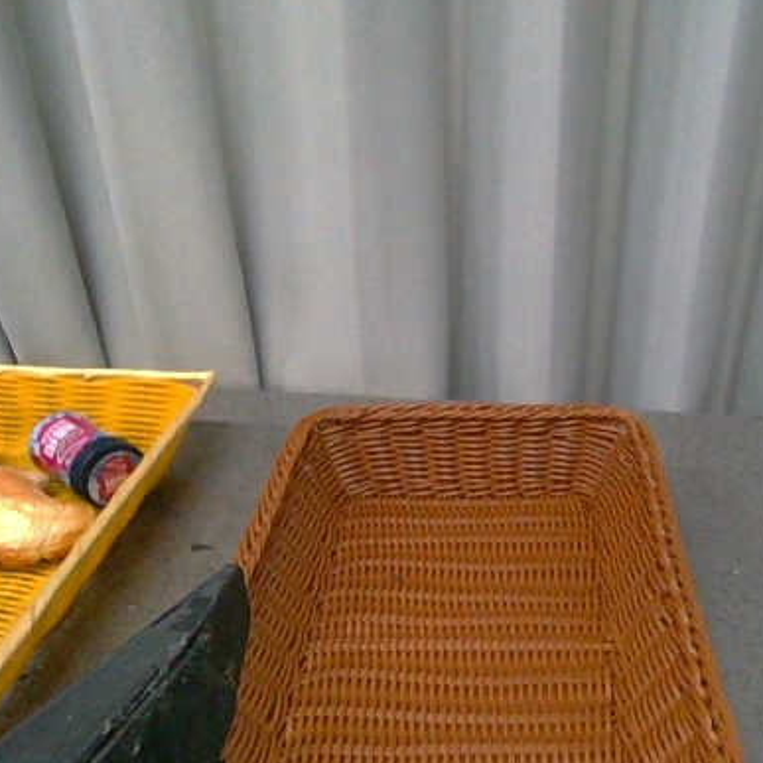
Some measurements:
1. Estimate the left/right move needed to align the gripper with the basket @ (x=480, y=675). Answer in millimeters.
From here, 15 millimeters to the left.
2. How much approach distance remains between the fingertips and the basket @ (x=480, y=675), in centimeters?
I'd say 21.8 centimeters.
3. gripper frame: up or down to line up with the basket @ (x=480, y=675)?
Shift down.
